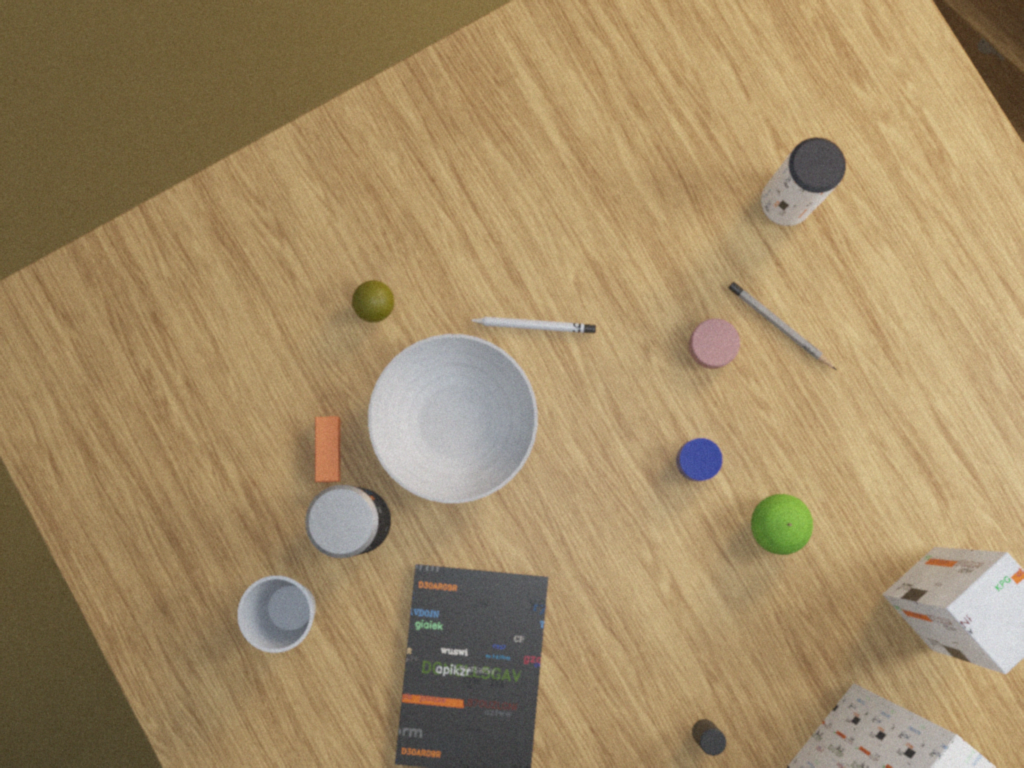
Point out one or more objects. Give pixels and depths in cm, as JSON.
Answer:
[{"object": "book", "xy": [471, 669], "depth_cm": 117.3}, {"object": "box", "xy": [965, 605], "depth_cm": 101.3}]

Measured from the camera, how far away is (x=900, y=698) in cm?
118.0

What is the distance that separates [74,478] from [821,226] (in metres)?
0.801

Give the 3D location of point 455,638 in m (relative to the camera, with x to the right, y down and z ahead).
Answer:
(-0.055, 0.250, 1.177)

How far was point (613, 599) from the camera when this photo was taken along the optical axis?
1192 mm

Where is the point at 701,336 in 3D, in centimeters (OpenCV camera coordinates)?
(18.9, -4.7, 119.8)

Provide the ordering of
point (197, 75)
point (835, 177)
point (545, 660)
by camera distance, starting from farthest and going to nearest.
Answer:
point (197, 75), point (545, 660), point (835, 177)

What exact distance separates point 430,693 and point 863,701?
0.412m

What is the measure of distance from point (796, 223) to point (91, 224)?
1.401m

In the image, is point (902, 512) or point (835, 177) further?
point (902, 512)

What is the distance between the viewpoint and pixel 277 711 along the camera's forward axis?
118.1cm

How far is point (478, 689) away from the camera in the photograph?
3.843 ft

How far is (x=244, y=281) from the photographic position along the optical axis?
122.8 centimetres

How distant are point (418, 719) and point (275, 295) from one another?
0.448 m

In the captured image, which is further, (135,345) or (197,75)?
(197,75)

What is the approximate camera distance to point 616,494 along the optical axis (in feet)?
3.946

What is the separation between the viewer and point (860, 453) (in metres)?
1.206

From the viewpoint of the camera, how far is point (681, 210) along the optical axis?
4.049 ft
